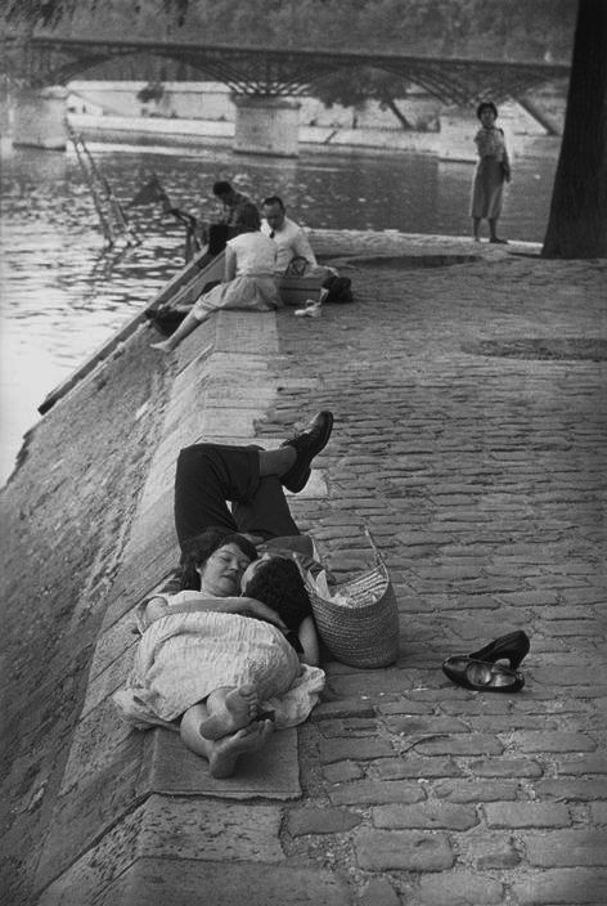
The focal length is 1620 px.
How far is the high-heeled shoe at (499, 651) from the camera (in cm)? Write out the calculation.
Opposite edges: (473, 660), (525, 631)
Physical size parallel to the image plane ≈ 18.1 cm
Size in the image = √((525 - 473)² + (660 - 631)²) = 60 px
Depth = focal length · physical size / size in the image = 1620 · 18.1 / 60 = 488.7 cm
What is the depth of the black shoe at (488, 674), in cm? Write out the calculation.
Opposite edges: (442, 669), (524, 681)
Physical size parallel to the image plane ≈ 25.4 cm
Size in the image = √((524 - 442)² + (681 - 669)²) = 83 px
Depth = focal length · physical size / size in the image = 1620 · 25.4 / 83 = 495.8 cm
